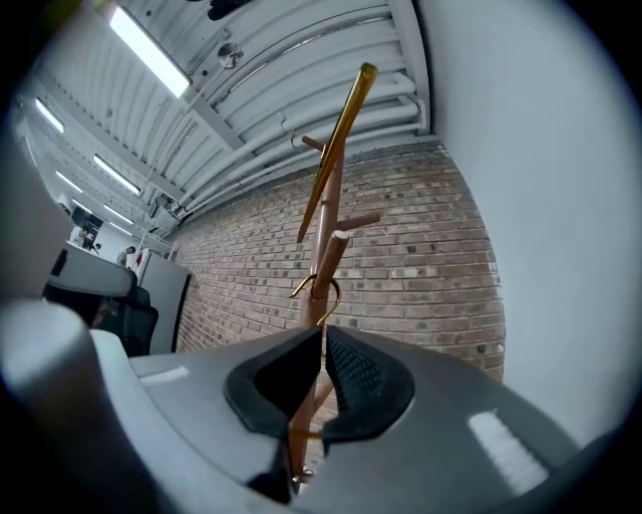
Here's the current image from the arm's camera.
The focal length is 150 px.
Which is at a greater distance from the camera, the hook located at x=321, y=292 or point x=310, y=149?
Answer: I'd go with point x=310, y=149.
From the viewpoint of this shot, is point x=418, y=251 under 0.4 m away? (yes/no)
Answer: no
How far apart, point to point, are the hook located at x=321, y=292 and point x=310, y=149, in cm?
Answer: Estimated: 127.4 cm.
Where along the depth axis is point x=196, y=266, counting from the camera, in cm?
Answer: 142.6 cm.
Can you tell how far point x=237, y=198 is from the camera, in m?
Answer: Roughly 1.627 m from the viewpoint.
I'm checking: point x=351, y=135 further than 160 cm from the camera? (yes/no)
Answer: no
